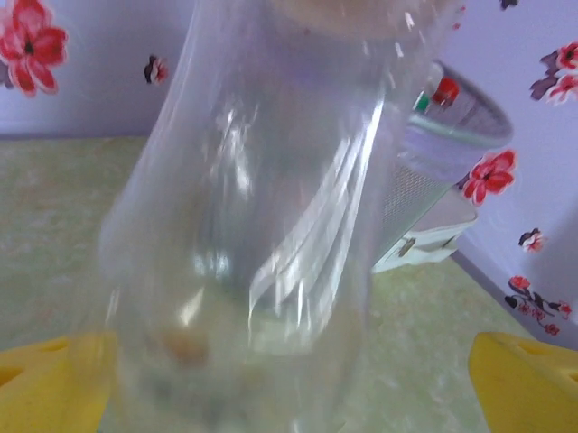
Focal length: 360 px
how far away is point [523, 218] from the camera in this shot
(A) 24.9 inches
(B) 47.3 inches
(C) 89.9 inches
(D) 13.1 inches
(A) 24.9 inches
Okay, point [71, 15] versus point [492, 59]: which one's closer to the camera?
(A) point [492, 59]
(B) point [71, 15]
(B) point [71, 15]
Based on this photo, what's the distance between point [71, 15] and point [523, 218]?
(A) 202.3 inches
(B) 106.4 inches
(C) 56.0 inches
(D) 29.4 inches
(D) 29.4 inches
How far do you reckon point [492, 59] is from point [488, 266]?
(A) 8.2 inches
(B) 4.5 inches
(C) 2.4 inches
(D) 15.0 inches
(D) 15.0 inches
